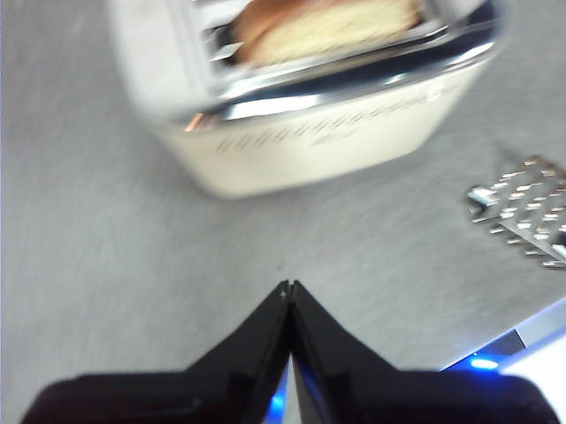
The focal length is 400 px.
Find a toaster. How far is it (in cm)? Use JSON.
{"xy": [250, 130], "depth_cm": 25.3}
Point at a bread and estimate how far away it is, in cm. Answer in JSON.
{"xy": [278, 31], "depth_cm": 22.0}
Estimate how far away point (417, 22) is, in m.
0.249
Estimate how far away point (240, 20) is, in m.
0.218
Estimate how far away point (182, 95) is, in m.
0.237
